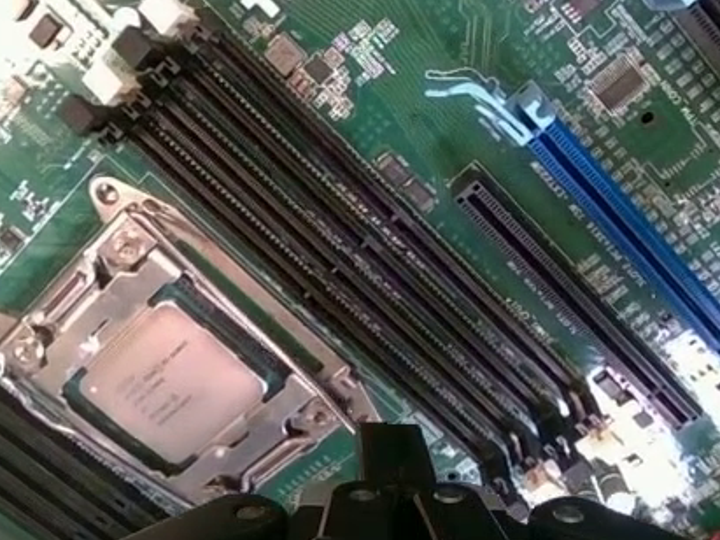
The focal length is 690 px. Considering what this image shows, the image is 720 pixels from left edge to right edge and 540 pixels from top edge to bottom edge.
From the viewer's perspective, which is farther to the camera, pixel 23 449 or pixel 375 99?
pixel 23 449

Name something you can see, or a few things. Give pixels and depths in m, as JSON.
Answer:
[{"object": "cpu cover", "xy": [232, 325], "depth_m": 0.180}]

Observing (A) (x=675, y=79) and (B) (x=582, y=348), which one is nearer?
(A) (x=675, y=79)

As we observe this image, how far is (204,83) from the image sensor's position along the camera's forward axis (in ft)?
0.51

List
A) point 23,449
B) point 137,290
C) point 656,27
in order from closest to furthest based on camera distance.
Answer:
point 656,27, point 137,290, point 23,449

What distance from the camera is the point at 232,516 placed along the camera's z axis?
0.10 metres

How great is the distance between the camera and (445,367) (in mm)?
183

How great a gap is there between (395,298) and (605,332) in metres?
0.05

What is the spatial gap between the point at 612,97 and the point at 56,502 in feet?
0.64

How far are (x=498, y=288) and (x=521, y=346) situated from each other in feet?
0.05

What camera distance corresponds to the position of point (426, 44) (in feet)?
0.50

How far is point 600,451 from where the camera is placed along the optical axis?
0.18 m

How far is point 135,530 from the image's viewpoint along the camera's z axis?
21.7cm

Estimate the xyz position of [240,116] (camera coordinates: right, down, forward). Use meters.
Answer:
(-0.027, -0.035, 0.157)

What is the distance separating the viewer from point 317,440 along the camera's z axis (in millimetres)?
195

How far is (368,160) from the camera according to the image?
0.16 m

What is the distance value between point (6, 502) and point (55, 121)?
124mm

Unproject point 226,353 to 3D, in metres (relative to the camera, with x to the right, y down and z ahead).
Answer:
(-0.035, 0.022, 0.181)
